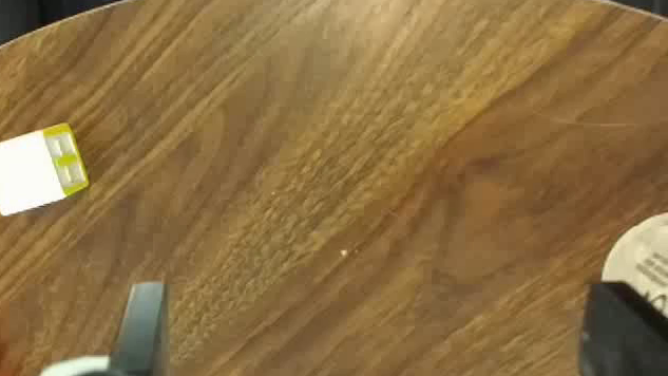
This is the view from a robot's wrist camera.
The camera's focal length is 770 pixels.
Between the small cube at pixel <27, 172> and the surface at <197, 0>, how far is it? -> approx 0.102 meters
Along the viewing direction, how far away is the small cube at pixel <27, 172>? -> Roughly 0.312 meters from the viewpoint.
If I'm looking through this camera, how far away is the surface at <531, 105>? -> About 0.326 meters.
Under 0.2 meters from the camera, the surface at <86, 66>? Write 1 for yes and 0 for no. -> 0
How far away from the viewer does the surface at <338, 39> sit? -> 0.326 meters or so.
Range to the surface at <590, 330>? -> Maybe 0.166 meters.
